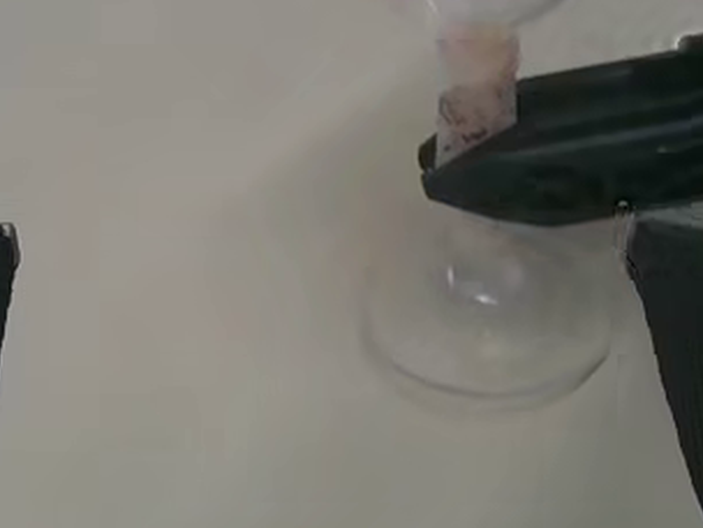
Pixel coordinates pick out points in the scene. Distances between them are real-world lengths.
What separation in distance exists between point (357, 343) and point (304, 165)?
82mm

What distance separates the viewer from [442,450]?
22.7 centimetres

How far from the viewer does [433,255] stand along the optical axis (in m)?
0.27

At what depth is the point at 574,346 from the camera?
245mm

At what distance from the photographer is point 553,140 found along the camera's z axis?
0.712 feet

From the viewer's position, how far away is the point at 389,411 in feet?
0.77

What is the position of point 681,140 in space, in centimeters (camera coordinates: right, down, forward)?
(7.4, -2.8, 21.3)

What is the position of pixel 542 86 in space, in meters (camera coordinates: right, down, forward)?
(0.047, -0.044, 0.230)

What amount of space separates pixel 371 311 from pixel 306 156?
7.7 centimetres

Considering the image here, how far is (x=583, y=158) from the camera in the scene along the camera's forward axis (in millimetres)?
217

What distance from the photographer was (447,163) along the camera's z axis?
22.9cm

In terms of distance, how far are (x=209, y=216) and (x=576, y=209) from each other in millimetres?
121

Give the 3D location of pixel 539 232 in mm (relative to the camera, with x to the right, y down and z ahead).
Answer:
(54, -10, 274)

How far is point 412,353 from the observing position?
24.8 cm

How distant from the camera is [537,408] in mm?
233
